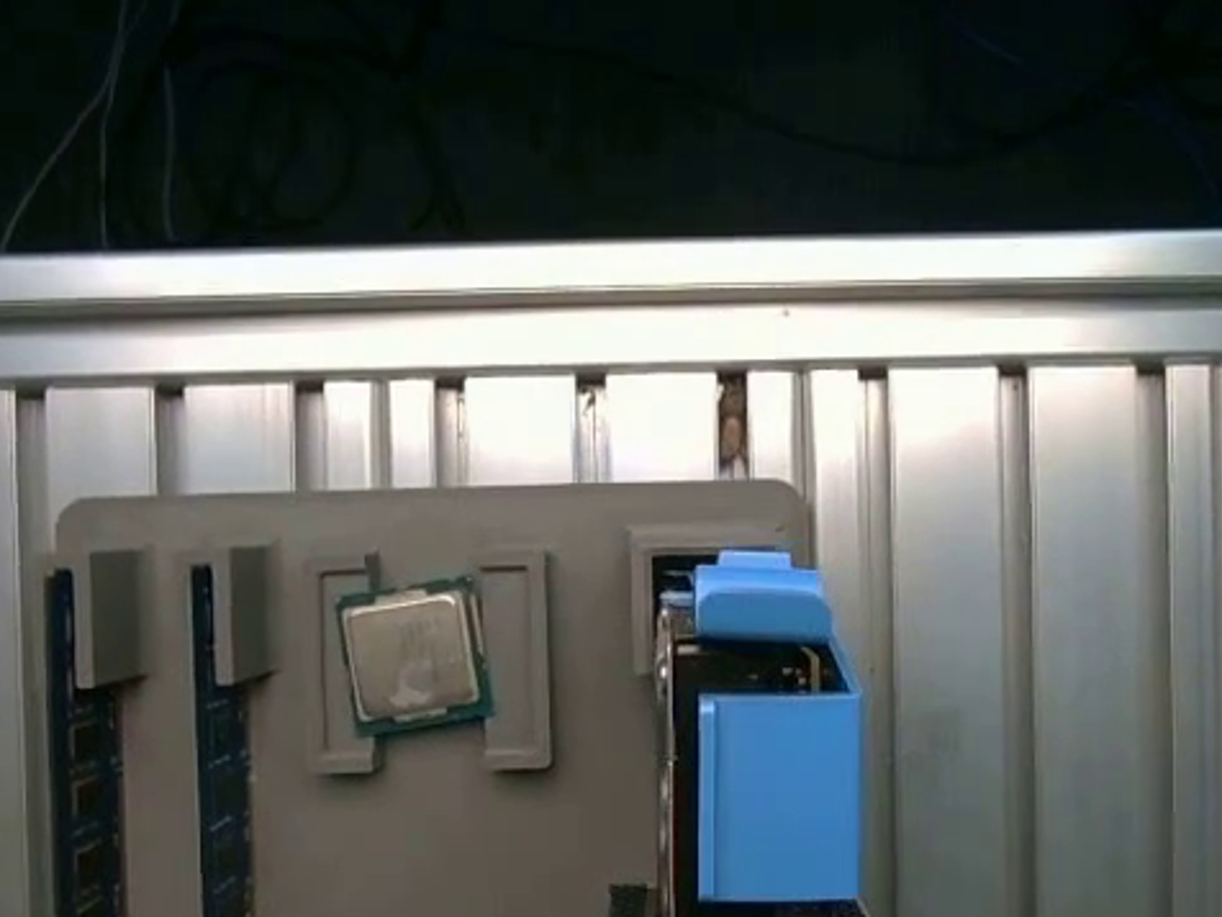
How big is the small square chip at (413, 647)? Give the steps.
Real span ≈ 3.6 cm
Endpoints: (404, 589), (425, 726)
Span in pixels = √((425 − 404)² + (726 − 589)²) = 139 px
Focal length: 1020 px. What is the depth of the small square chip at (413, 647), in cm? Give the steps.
Depth = focal length × real span / span in pixels = 1020 × 3.6 / 139 = 26.4 cm
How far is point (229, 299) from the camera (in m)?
0.282
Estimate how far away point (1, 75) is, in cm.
109.8
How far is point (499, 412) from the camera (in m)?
0.286
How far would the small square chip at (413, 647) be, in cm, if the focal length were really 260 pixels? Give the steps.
Depth = focal length × real span / span in pixels = 260 × 3.6 / 139 = 6.7 cm
